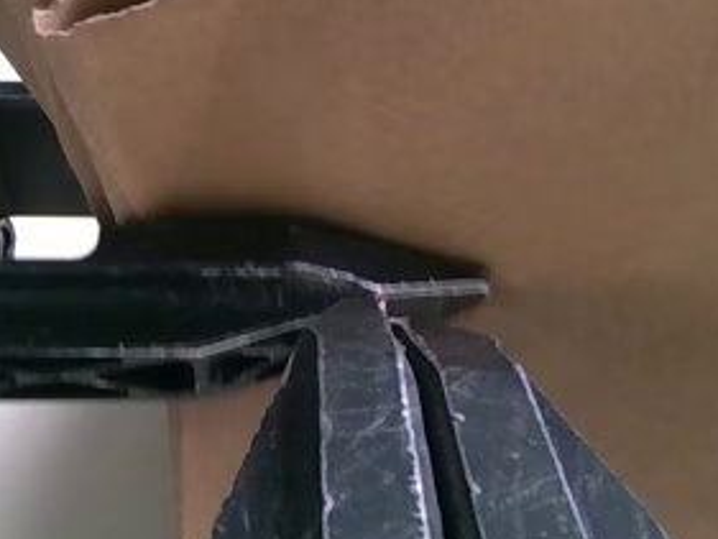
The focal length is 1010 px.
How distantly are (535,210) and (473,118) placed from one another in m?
0.015

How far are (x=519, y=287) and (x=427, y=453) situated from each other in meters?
0.052

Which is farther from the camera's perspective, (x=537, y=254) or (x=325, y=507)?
(x=537, y=254)

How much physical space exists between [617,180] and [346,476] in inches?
2.17

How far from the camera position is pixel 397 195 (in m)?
0.113

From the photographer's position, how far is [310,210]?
0.117m

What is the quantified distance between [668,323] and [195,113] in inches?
2.36

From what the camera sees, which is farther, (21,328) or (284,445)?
(21,328)

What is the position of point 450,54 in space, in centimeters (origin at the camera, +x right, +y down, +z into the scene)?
(0.9, -2.1, 9.8)

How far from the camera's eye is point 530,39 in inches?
3.76

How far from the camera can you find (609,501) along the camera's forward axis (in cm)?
6.8

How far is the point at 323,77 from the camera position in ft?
0.333

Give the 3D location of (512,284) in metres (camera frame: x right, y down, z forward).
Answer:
(0.018, 0.002, 0.121)

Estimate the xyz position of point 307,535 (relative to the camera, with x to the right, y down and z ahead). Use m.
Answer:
(-0.003, 0.016, 0.063)

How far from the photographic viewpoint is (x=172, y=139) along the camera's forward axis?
0.359 ft

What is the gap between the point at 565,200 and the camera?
0.111 meters

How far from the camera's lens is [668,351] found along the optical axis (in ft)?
0.402

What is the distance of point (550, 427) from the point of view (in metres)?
0.073

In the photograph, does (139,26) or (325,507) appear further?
(139,26)
